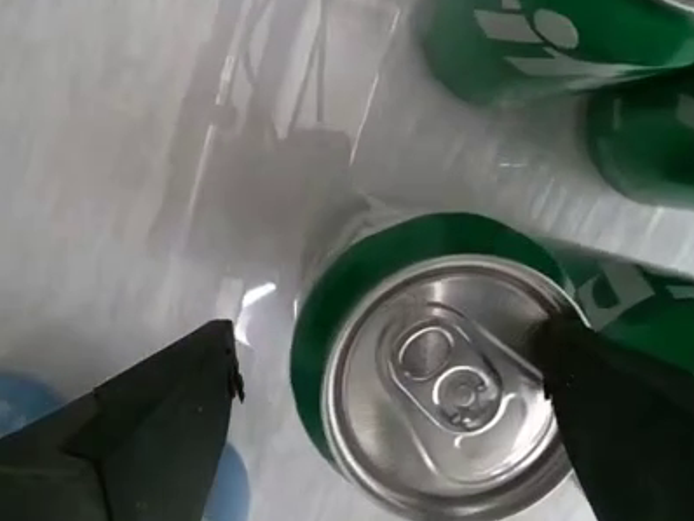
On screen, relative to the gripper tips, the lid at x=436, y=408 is lower.
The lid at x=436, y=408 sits 1.5 cm from the gripper's fingertips.
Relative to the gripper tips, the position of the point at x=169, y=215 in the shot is higher.
